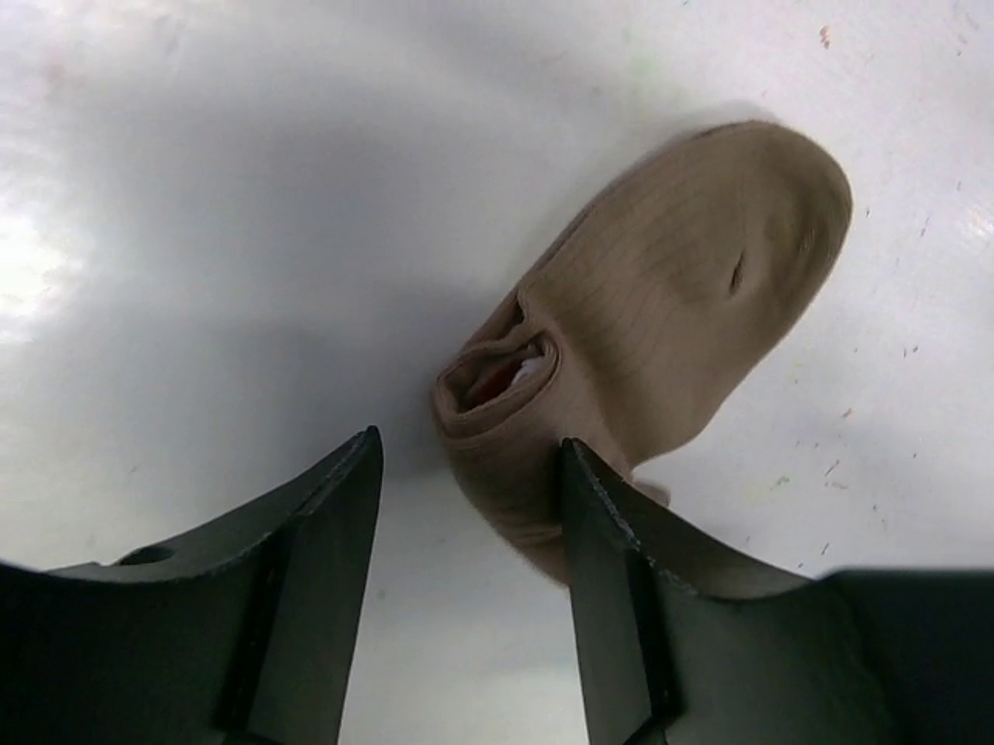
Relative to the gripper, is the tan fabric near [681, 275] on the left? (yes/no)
no
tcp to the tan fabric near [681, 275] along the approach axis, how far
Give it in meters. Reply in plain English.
Approx. 0.053 metres.
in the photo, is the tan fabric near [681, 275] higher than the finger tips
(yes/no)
Yes.
